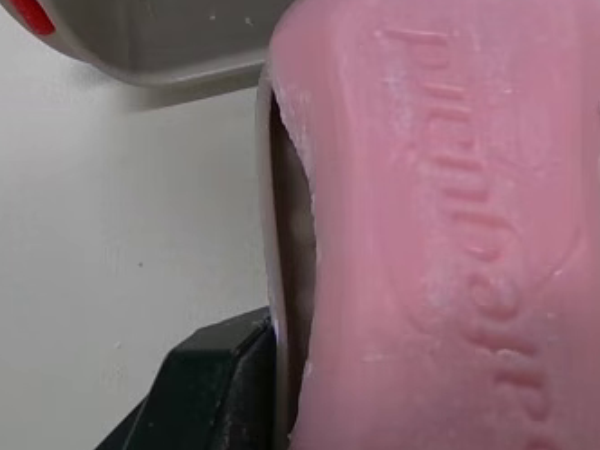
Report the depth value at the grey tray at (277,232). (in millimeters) About 93 millimeters.
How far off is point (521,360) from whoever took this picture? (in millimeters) About 70 millimeters.
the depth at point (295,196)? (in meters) About 0.095 meters.
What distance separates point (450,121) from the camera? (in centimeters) About 8.3 centimeters.
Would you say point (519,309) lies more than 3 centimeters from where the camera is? Yes.
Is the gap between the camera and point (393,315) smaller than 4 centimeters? No.
